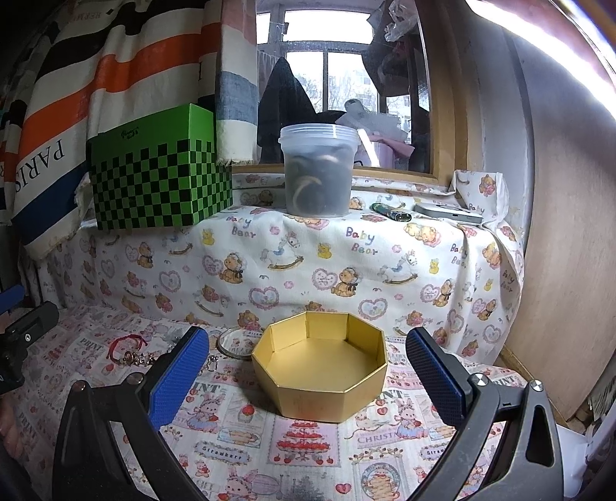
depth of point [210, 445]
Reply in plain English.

In camera coordinates, point [210, 445] has a depth of 5.1 inches.

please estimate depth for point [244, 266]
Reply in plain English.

In this image, the depth of point [244, 266] is roughly 10.3 inches.

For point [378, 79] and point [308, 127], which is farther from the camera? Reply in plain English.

In terms of distance to the camera, between point [378, 79] and point [308, 127] the larger belongs to point [378, 79].

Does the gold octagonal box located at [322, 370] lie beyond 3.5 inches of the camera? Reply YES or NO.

YES

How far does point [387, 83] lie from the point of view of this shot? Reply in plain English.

Point [387, 83] lies at roughly 15.4 inches from the camera.

